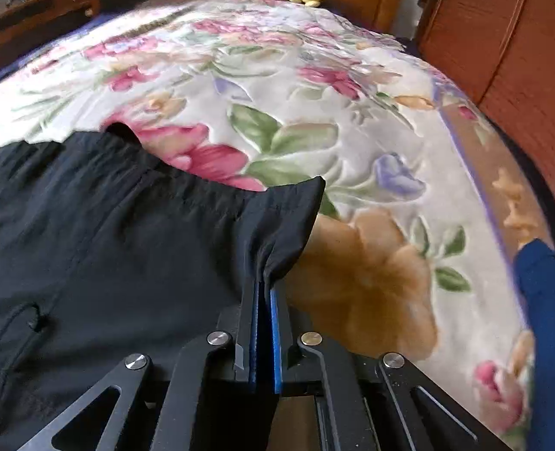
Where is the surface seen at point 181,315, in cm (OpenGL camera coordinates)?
(-5.2, -5.0, -13.6)

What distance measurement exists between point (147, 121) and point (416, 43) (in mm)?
1421

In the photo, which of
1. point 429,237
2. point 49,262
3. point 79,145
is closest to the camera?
point 49,262

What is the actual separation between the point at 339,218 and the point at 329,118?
0.192 meters

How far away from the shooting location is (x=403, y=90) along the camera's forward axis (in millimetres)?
507

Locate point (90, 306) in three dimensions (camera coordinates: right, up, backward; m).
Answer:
(-0.111, -0.049, -0.127)

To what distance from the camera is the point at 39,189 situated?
167mm

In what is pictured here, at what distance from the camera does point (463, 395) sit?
0.524ft

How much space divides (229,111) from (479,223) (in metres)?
0.385

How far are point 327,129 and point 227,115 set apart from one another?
14.0 centimetres

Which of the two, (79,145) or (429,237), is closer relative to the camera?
(79,145)

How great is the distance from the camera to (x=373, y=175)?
31.8 cm

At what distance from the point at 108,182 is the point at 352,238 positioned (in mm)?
222

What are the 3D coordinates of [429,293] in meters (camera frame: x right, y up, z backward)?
(0.148, -0.066, -0.226)

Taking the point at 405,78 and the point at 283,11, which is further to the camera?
the point at 283,11

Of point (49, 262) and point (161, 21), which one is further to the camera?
point (161, 21)

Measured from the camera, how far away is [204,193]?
0.649 feet

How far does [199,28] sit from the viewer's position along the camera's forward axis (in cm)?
64.0

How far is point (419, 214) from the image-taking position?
29.3cm

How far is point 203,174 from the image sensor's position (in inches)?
10.82

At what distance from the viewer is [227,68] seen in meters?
0.441

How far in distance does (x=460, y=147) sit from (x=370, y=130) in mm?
183

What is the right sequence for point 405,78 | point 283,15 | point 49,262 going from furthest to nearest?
point 283,15 → point 405,78 → point 49,262
